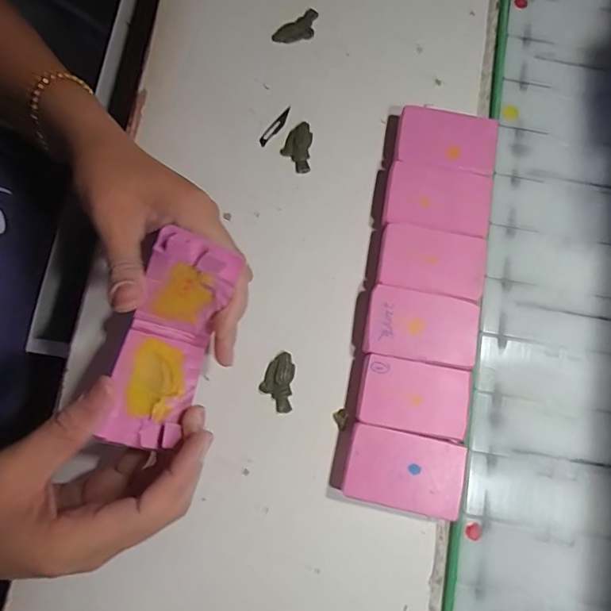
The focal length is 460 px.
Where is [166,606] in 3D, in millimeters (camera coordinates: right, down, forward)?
(-84, 181, 277)

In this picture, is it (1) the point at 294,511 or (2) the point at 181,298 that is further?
(1) the point at 294,511

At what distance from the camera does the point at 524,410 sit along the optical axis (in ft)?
0.976

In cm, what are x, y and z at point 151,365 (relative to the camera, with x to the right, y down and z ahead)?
(-8.7, 3.4, 25.9)

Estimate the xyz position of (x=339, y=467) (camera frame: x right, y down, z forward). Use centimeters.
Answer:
(2.2, 10.4, 29.6)

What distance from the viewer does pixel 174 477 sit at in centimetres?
21.6

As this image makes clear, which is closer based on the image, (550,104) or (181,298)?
(181,298)

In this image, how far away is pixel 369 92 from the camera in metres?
0.343

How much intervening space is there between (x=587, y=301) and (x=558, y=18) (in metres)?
0.218

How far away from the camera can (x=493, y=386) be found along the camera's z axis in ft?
0.985

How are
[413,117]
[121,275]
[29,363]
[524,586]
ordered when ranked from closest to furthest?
[121,275], [524,586], [413,117], [29,363]

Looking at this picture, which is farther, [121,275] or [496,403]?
[496,403]

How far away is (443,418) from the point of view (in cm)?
28.5

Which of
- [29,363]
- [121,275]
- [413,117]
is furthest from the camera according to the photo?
[29,363]

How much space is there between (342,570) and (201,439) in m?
0.138

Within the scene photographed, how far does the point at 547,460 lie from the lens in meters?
0.291

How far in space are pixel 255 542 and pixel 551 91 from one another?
14.83 inches

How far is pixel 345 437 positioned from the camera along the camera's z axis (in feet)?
0.981

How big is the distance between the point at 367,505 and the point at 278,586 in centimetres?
7.3

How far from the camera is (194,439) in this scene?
0.223 meters

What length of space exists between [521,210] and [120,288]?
0.267 meters

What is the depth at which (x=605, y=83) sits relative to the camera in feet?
1.131

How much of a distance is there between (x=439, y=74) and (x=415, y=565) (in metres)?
0.344
